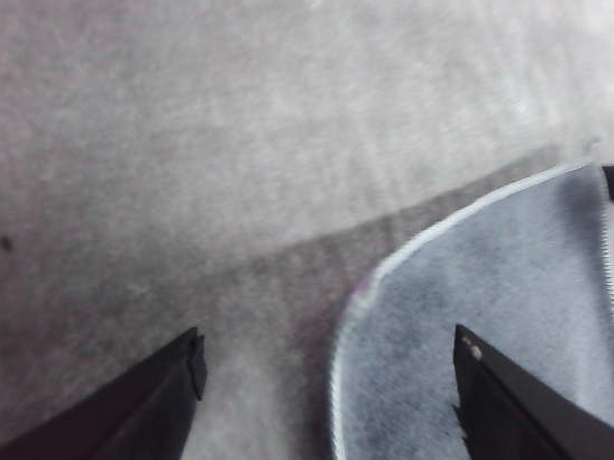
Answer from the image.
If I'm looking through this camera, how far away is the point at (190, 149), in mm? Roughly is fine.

139 mm

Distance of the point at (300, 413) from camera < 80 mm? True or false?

false

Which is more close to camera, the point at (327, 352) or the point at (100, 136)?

the point at (100, 136)

